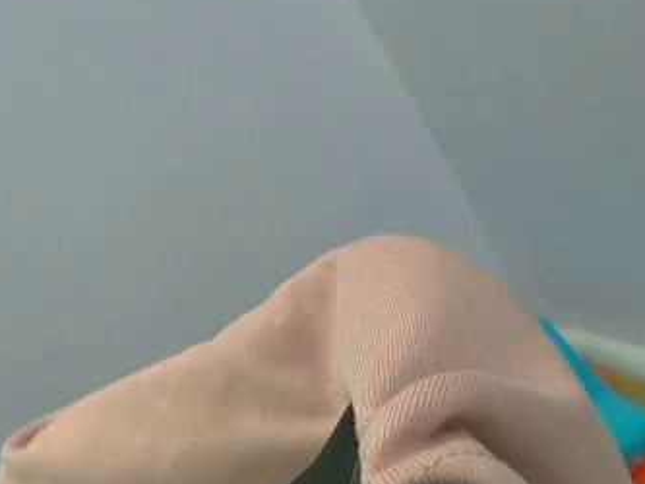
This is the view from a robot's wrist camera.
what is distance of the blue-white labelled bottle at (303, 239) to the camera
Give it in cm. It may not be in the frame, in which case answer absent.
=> absent
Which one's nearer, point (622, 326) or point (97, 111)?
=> point (97, 111)
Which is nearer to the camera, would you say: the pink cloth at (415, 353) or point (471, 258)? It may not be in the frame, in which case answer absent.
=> the pink cloth at (415, 353)
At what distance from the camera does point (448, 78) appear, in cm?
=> 76.9 cm
